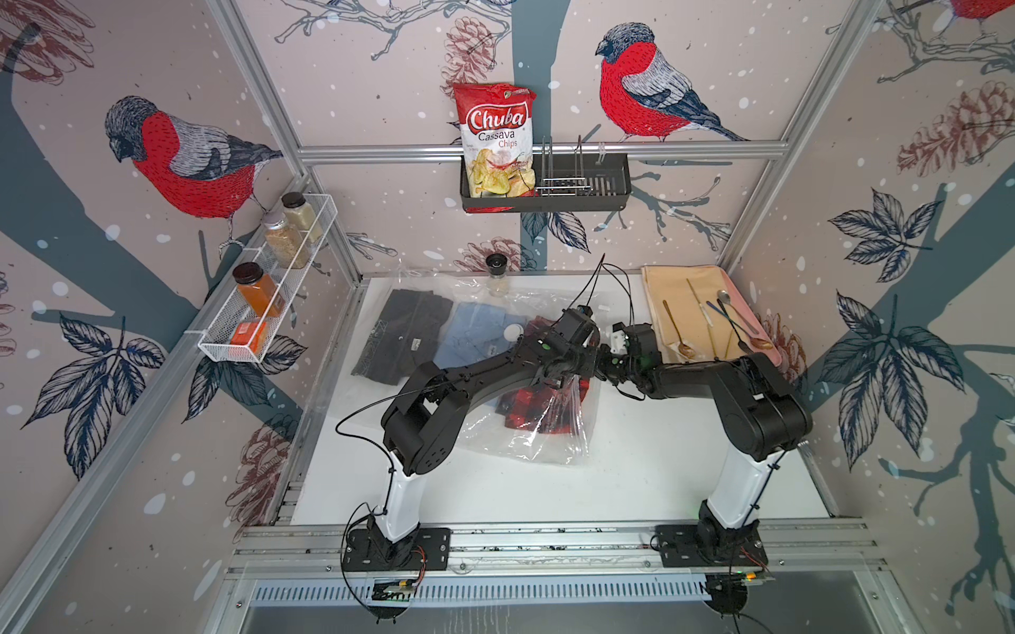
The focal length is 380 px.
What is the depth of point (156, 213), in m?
0.612
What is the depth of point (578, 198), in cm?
93.5
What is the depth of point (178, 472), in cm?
64.3
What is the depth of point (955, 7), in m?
0.601
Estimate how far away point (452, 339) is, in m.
1.042
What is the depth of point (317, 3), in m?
0.746
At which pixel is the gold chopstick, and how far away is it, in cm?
(710, 324), 109.7 cm
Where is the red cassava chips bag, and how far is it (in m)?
(496, 120), 0.831 m
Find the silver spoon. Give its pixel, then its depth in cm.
(723, 297), 115.4 cm
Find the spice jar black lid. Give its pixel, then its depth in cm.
(299, 214), 82.0 cm
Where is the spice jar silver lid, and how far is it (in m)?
(287, 248), 0.775 m
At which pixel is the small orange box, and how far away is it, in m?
(243, 334), 0.679 m
